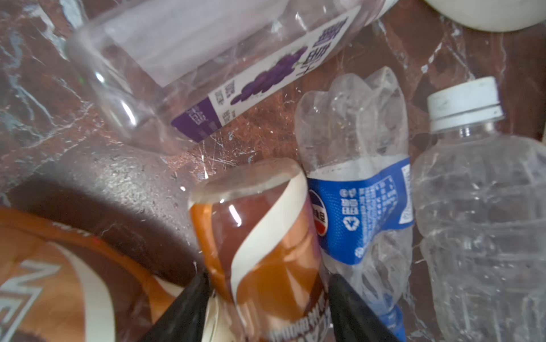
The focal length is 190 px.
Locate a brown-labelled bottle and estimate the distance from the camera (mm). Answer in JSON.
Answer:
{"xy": [259, 251], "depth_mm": 73}

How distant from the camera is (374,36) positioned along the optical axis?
146 millimetres

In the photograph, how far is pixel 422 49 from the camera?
0.151 metres

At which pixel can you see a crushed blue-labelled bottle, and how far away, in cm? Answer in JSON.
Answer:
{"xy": [354, 207], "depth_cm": 9.4}

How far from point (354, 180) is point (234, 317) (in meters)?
0.080

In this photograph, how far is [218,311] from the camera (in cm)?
10.8

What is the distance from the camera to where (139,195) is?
0.127 metres

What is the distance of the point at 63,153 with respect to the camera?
0.397 ft

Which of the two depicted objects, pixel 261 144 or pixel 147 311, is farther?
pixel 261 144

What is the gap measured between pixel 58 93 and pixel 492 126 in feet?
0.837

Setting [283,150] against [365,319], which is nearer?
[365,319]

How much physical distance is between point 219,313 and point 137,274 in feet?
0.157

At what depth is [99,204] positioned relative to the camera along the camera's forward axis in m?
0.124

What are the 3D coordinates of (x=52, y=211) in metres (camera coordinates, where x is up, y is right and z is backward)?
(-0.023, -0.134, -0.121)

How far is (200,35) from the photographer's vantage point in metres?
0.068

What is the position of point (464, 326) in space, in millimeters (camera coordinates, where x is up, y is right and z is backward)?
(-88, 121, -117)

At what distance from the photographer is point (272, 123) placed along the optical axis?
0.451 ft

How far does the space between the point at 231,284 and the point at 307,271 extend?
0.102 feet

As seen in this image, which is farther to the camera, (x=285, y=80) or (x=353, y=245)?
(x=285, y=80)
